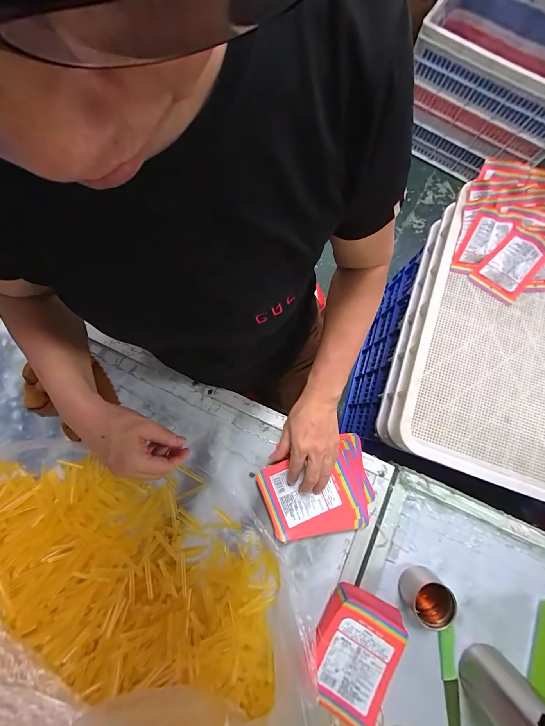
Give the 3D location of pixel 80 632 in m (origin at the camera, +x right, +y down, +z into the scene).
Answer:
(-0.262, 0.369, 0.385)

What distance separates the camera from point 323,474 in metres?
0.41

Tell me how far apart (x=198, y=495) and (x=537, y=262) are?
2.749 ft

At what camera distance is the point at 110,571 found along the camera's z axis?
419 mm

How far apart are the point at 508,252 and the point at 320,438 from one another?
1.983 feet

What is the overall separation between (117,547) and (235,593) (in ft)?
0.64

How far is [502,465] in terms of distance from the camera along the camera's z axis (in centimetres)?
56.7

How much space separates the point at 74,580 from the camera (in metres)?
0.41

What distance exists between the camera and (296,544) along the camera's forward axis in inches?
17.98

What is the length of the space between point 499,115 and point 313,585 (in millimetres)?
1637

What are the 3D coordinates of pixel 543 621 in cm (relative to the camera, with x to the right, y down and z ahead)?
(39.2, 37.3, 40.7)

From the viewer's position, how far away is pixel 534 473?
1.854ft

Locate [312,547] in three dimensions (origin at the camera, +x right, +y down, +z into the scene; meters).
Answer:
(0.066, 0.302, 0.461)

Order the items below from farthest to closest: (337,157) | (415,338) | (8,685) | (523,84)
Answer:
(523,84)
(415,338)
(8,685)
(337,157)

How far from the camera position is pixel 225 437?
490 millimetres

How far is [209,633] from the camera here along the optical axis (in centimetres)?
40.7

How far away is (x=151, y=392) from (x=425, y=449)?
516mm

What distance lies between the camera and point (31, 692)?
0.34 metres

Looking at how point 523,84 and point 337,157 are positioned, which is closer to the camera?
point 337,157

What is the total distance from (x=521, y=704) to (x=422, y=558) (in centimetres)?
16.8

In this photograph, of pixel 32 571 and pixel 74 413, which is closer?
pixel 74 413

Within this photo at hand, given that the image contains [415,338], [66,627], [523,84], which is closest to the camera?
[66,627]
